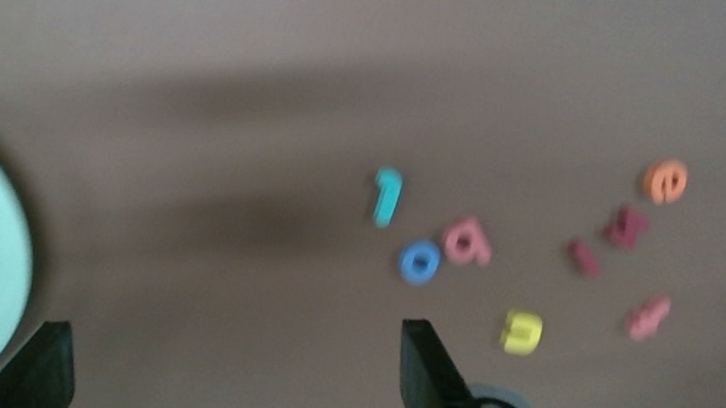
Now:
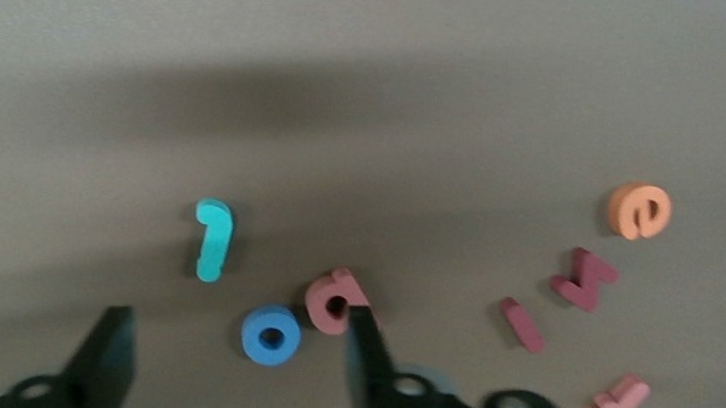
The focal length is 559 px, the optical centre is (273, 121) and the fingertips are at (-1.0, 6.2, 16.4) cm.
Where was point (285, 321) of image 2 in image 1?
[429, 252]
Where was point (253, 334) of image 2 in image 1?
[408, 261]
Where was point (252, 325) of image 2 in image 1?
[408, 255]
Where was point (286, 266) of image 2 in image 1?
[432, 214]
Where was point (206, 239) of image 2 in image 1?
[381, 196]
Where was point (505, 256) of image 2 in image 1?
[574, 210]
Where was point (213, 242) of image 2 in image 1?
[387, 198]
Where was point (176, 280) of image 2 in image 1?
[359, 225]
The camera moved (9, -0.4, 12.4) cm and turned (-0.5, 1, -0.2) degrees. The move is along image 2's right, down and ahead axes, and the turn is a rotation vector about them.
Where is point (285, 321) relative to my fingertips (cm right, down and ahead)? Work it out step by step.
In image 1: (429, 252)
Lens distortion: small
With the camera's turn undone = (429, 252) rotated by (0.5, -1, 0.2) degrees = (418, 247)
Shift in x = 418 - 285 = 133 px
Pixels from centre = 418 - 273 = 145 px
Depth = (focal length · move right - pixels from centre · move ahead) / shift = (559 · 9 - 145 · 12.4) / 133 = (5031 - 1798) / 133 = 3233 / 133 = 24.3 cm
Right of the camera = (x - centre x) · depth / focal length = (285 - 273) · 24.3 / 559 = 0.5 cm
Down from the camera = (y - centre y) · depth / focal length = (321 - 121) · 24.3 / 559 = 8.7 cm
Offset = (right, down, depth) - fingertips = (0.5, 8.7, 24.3) - (-1.0, 6.2, 16.4) = (1.5, 2.5, 7.9) cm
Is that point where the fingertips would close? no
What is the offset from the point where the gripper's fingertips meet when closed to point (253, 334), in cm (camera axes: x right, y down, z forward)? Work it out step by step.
In image 1: (408, 261)
Lens distortion: small
With the camera's turn undone = (408, 261) rotated by (0.5, -1, 0.2) degrees = (397, 256)
Shift in x = 397 - 253 = 144 px
Pixels from centre = 397 - 273 = 124 px
Depth = (focal length · move right - pixels from centre · move ahead) / shift = (559 · 9 - 124 · 12.4) / 144 = (5031 - 1537.6) / 144 = 3493.4 / 144 = 24.3 cm
Right of the camera = (x - centre x) · depth / focal length = (253 - 273) · 24.3 / 559 = -0.9 cm
Down from the camera = (y - centre y) · depth / focal length = (334 - 121) · 24.3 / 559 = 9.3 cm
Offset = (right, down, depth) - fingertips = (-0.9, 9.3, 24.3) - (-1.0, 6.2, 16.4) = (0.1, 3.1, 7.9) cm
Is that point where the fingertips would close? no
